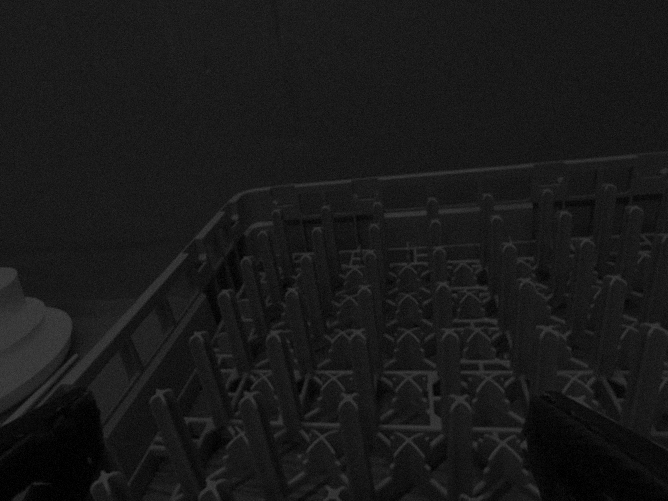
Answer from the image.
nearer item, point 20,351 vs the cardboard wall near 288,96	Point 20,351.
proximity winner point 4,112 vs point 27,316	Point 27,316.
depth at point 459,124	21.6 inches.
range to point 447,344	11.0 inches.
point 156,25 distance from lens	21.5 inches.
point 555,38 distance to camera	19.4 inches.
